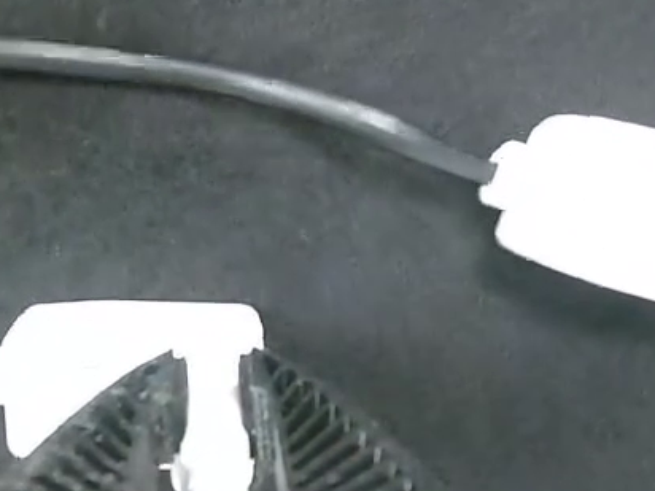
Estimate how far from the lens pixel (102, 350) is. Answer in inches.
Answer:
Estimated at 5.6 inches.
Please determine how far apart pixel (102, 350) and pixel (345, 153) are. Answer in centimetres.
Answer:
Straight line: 6.5 centimetres.
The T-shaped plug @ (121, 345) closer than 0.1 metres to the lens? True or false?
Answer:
False.
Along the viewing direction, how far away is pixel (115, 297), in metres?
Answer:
It's roughly 0.150 metres from the lens.
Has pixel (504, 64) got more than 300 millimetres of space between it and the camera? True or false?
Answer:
False.
